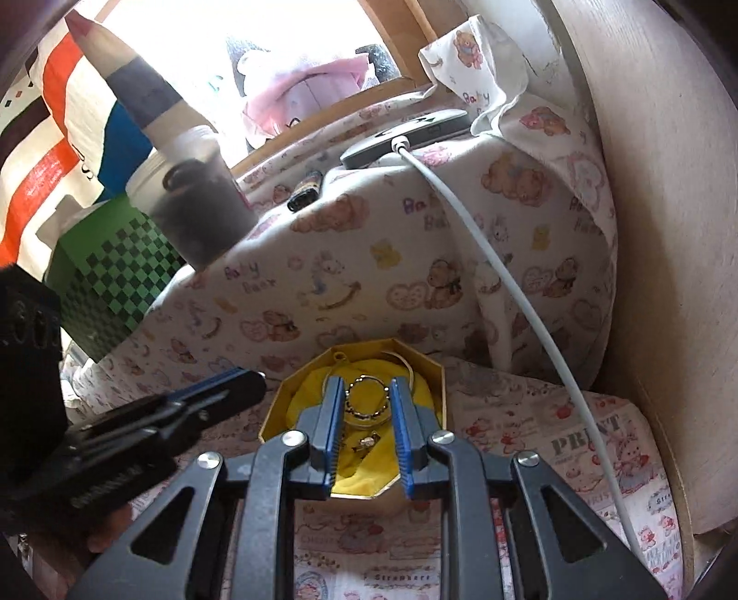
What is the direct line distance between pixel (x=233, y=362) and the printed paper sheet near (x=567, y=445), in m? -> The distance is about 0.293 m.
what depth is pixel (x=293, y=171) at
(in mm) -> Roughly 244 mm from the viewpoint.
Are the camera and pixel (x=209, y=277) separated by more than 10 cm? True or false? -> True.
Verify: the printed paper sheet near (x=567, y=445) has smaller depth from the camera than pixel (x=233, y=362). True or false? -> True.
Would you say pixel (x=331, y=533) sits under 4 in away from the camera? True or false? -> False.
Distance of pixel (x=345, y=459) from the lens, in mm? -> Approximately 165 mm.
